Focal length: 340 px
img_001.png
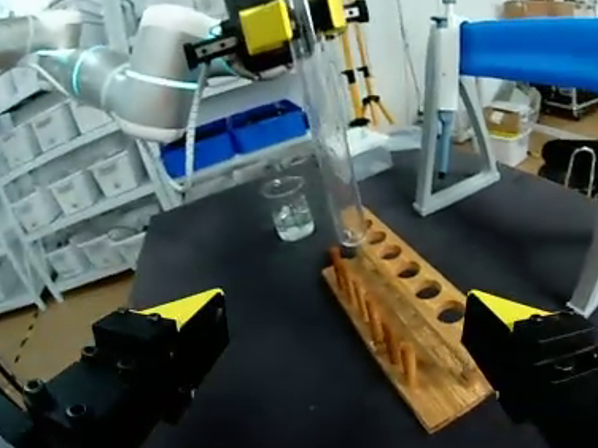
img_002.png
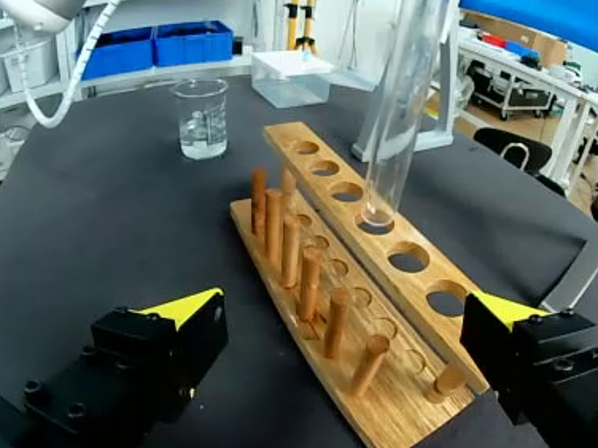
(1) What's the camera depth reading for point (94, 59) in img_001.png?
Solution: 40 centimetres
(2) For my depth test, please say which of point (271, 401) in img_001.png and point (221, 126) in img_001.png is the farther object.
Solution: Point (221, 126) in img_001.png
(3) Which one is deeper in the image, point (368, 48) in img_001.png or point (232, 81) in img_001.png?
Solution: Point (368, 48) in img_001.png
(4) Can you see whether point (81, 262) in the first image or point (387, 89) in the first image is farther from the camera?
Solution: Point (387, 89) in the first image
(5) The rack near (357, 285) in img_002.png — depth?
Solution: 23 centimetres
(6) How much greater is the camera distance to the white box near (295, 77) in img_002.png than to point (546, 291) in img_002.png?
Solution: 26 centimetres
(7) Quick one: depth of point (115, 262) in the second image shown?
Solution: 26 centimetres
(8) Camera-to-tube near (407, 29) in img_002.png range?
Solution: 11 centimetres
